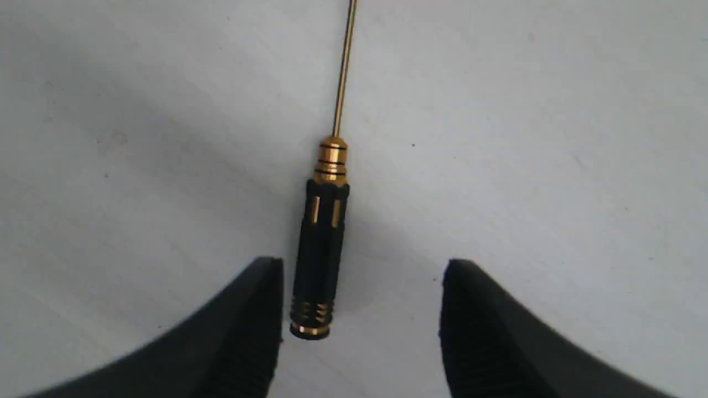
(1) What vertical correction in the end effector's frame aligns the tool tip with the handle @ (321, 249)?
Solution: Down 3.2 cm.
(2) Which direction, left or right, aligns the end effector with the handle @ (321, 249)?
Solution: Left.
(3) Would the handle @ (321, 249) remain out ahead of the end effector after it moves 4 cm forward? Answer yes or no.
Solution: Yes.
